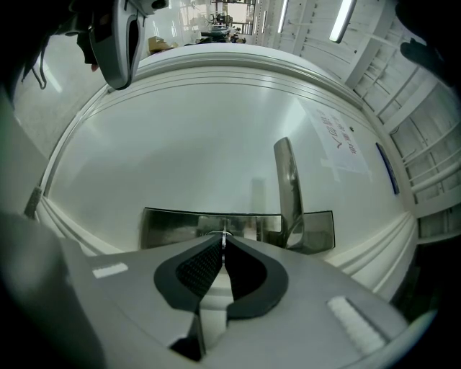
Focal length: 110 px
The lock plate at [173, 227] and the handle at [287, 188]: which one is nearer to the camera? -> handle
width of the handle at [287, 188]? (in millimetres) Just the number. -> 23
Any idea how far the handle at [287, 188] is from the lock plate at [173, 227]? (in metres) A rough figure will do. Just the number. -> 0.15
